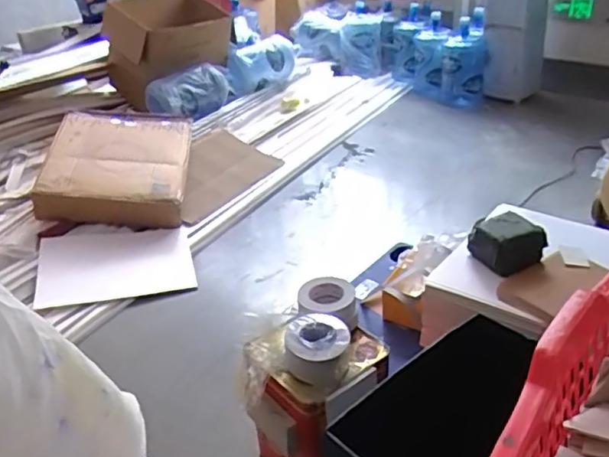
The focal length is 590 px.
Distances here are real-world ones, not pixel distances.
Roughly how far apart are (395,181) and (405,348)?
1.370 meters

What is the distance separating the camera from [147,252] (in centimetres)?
227.0

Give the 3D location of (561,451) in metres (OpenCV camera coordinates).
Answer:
(0.175, 0.151, 0.400)

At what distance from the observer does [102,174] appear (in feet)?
7.651

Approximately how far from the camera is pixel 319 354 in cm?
113.8

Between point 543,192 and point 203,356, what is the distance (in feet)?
4.927

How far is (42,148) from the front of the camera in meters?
2.679

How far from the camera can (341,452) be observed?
2.655ft

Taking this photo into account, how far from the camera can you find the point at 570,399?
1.385 feet

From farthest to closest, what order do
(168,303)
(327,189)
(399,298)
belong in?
1. (327,189)
2. (168,303)
3. (399,298)

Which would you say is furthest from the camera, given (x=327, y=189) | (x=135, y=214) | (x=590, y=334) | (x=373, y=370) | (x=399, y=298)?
(x=327, y=189)

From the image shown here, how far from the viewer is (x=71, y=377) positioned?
31.1 cm

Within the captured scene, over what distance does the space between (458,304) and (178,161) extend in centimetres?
149.2

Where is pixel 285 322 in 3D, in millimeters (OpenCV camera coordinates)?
(-41, 204, 1270)

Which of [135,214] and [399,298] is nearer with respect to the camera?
[399,298]

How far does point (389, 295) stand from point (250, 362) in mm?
481

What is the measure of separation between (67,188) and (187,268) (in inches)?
21.81

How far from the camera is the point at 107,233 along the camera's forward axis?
90.13 inches

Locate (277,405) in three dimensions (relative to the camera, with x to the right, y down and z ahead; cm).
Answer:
(-5.7, 36.9, 122.3)

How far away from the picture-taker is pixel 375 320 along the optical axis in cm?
163.1

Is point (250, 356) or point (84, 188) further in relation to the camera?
point (84, 188)

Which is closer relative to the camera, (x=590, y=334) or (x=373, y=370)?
(x=590, y=334)

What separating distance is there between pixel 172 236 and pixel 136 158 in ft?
1.264
